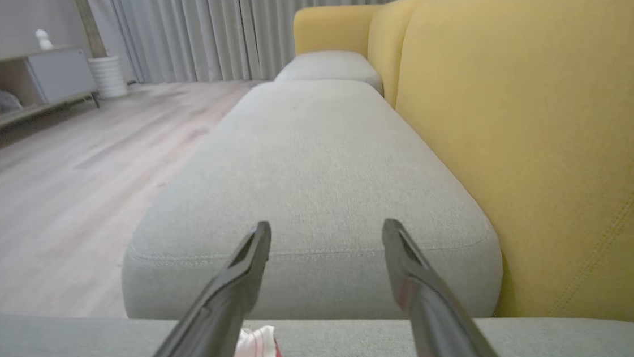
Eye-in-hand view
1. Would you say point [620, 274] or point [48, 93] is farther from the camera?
point [48, 93]
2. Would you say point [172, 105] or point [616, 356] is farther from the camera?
point [172, 105]
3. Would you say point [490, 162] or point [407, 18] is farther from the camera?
point [407, 18]
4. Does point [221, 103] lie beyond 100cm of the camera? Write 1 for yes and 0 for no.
1
